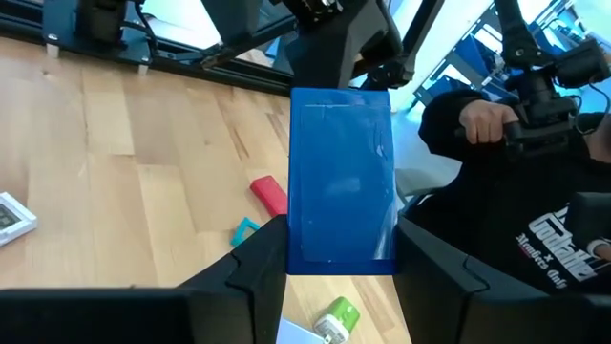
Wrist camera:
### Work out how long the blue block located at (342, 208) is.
About 2.4 inches

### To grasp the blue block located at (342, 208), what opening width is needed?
About 1.3 inches

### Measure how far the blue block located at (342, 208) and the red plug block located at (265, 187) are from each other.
About 13.1 inches

